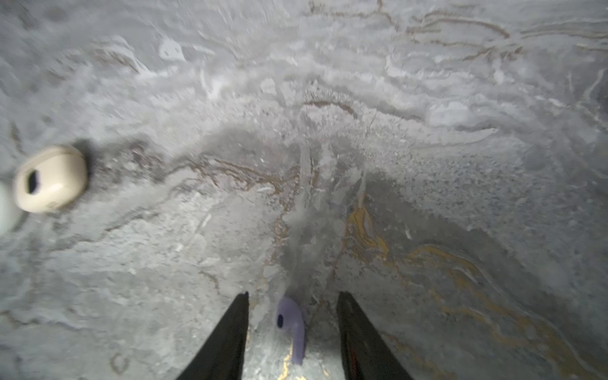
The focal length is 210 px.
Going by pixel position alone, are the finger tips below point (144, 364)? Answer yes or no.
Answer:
No
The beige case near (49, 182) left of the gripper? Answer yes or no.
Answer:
Yes
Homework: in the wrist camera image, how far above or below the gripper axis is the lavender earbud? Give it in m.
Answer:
Down: 0.034 m
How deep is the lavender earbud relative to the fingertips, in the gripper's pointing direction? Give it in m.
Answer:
0.015 m
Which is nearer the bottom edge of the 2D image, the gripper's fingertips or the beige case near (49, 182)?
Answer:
The gripper's fingertips
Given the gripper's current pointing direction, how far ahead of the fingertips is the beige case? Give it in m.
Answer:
0.086 m
